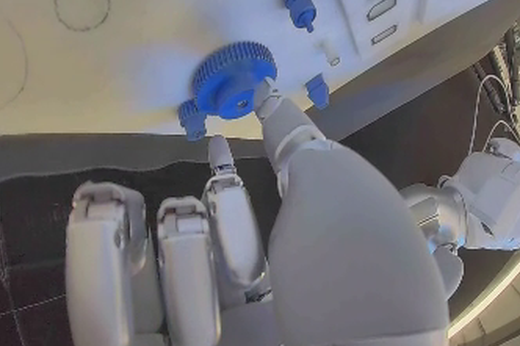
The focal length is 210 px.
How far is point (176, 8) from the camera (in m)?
0.079
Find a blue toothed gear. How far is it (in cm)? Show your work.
Position in the image: (224, 85)
Edges: (207, 113), (258, 42)
Size in the image = sqrt((258 - 207)^2 + (113 - 42)^2) = 87 px
Real size: about 5.4 cm
Distance from the camera = focal length * real size / size in the image = 210 * 5.4 / 87 = 13.0 cm
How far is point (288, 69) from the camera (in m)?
0.174
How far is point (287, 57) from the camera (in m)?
0.156
